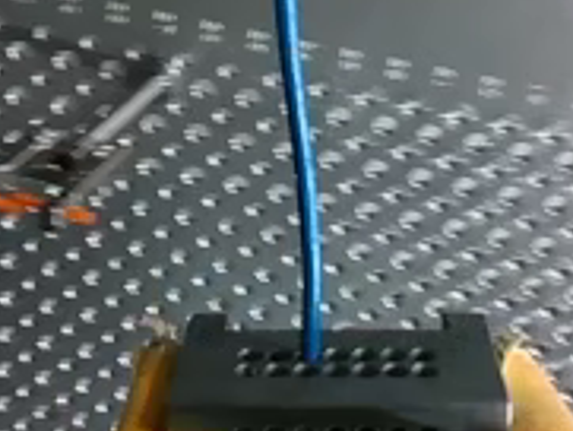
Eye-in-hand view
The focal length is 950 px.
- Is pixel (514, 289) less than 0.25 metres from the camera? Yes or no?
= No.
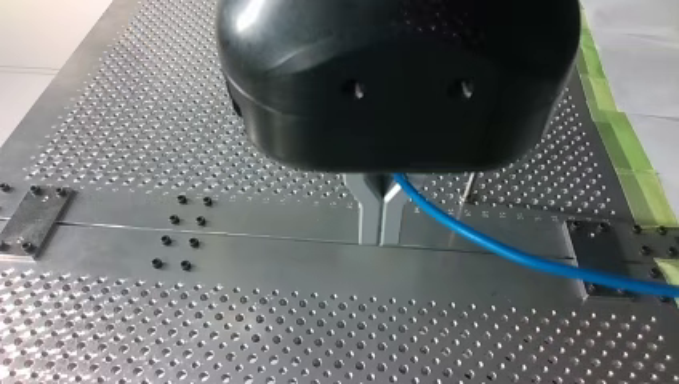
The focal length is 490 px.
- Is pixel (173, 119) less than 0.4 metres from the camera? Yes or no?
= No.
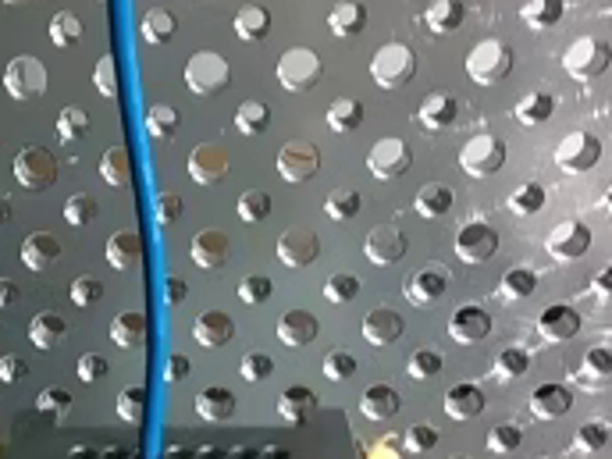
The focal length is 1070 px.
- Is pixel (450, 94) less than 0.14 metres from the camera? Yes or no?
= No.
